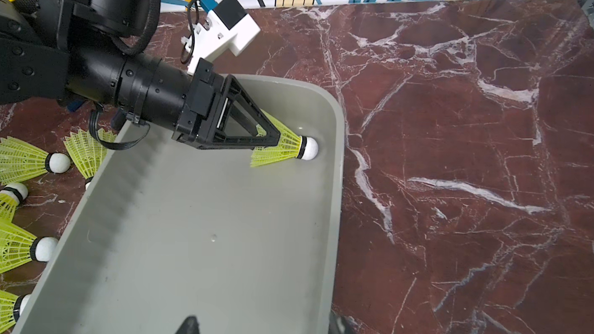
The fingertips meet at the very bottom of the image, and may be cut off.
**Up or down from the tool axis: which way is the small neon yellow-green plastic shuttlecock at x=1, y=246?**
down

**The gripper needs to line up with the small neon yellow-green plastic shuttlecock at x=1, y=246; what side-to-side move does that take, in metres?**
left: 0.289 m

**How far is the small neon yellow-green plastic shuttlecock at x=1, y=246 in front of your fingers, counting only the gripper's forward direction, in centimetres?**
about 17.8 cm

